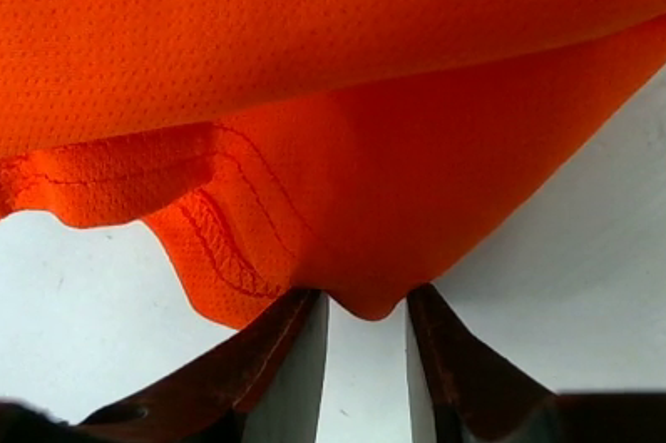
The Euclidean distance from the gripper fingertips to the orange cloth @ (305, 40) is 8 cm.
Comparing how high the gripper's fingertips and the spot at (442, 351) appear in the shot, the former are higher.
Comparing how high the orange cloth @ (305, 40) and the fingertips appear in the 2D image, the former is higher.
